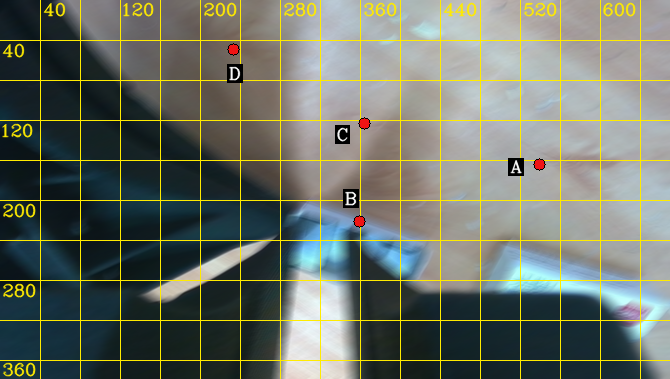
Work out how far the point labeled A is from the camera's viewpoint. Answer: It's roughly 127 mm from the lens.
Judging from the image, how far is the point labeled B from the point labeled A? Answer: Around 74 mm, point to point.
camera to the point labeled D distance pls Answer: Somewhere near 138 mm.
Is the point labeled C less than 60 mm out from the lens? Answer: No
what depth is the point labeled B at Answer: Somewhere near 152 mm.
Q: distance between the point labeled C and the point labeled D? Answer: Somewhere around 61 mm.
